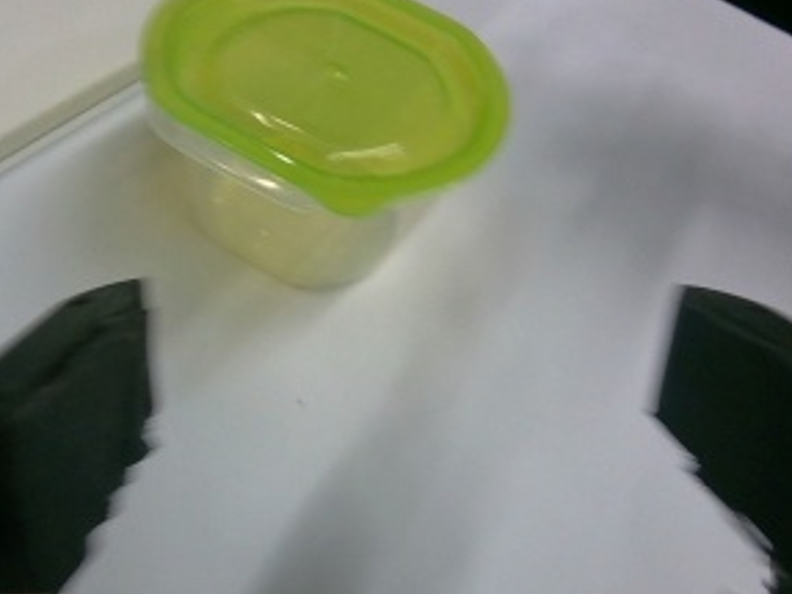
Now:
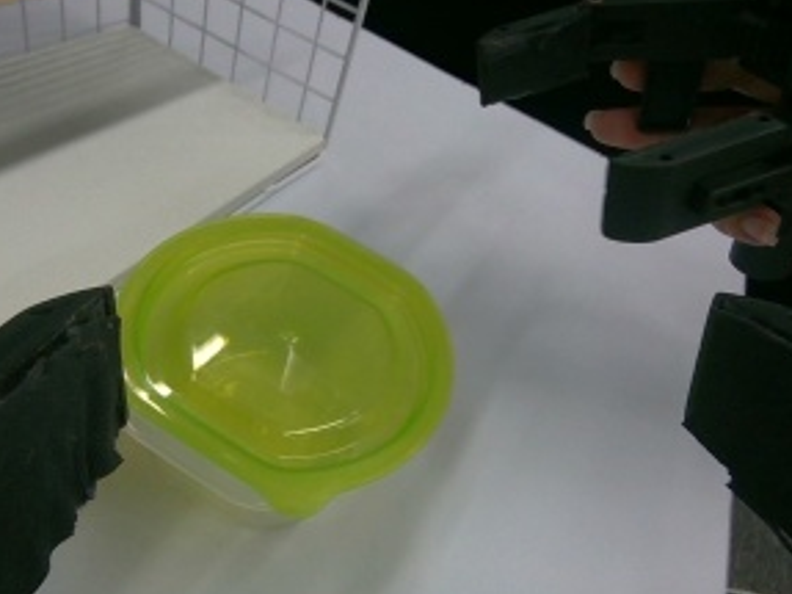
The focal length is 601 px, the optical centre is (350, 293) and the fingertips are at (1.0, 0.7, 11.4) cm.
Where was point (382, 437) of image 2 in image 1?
[436, 159]
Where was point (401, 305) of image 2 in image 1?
[451, 49]
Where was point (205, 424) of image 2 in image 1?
[247, 133]
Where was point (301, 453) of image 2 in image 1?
[352, 170]
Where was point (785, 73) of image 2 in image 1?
out of view
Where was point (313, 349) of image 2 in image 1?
[359, 87]
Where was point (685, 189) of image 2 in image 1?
out of view
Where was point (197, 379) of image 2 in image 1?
[238, 103]
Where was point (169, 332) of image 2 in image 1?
[204, 65]
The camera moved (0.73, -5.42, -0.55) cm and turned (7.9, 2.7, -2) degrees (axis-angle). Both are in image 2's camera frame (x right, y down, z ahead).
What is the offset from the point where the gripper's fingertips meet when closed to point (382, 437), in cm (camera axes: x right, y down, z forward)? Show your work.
Match in image 1: (436, 159)
Lens distortion: small
With the camera's turn undone = (436, 159) rotated by (-7.9, -2.7, 2) degrees = (409, 247)
Disparity in y = 247 - 437 = -190 px
Pixels from centre = 247 - 293 = -46 px
Depth = (focal length · move down - pixels from centre · move ahead) / disparity = (601 · (-5.42) - (-46) · (-0.55)) / (-190) = (-3257.42 - 25.3) / (-190) = -3282.72 / (-190) = 17.3 cm
Right of the camera = (x - centre x) · depth / focal length = (382 - 350) · 17.3 / 601 = 0.9 cm
Down from the camera = (y - centre y) · depth / focal length = (437 - 293) · 17.3 / 601 = 4.1 cm
Offset = (right, down, depth) - fingertips = (0.9, 4.1, 17.3) - (1.0, 0.7, 11.4) = (-0.1, 3.4, 5.9) cm
Would closing now pinch that exact spot? no
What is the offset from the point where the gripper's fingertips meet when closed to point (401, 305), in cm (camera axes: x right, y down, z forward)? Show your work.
Match in image 1: (451, 49)
Lens distortion: small
With the camera's turn undone = (451, 49) rotated by (-7.9, -2.7, 2) degrees = (425, 145)
Disparity in y = 145 - 305 = -160 px
Pixels from centre = 145 - 293 = -148 px
Depth = (focal length · move down - pixels from centre · move ahead) / disparity = (601 · (-5.42) - (-148) · (-0.55)) / (-160) = (-3257.42 - 81.4) / (-160) = -3338.82 / (-160) = 20.9 cm
Right of the camera = (x - centre x) · depth / focal length = (401 - 350) · 20.9 / 601 = 1.8 cm
Down from the camera = (y - centre y) · depth / focal length = (305 - 293) · 20.9 / 601 = 0.4 cm
Offset = (right, down, depth) - fingertips = (1.8, 0.4, 20.9) - (1.0, 0.7, 11.4) = (0.8, -0.3, 9.5) cm
Would closing now pinch that exact spot? no
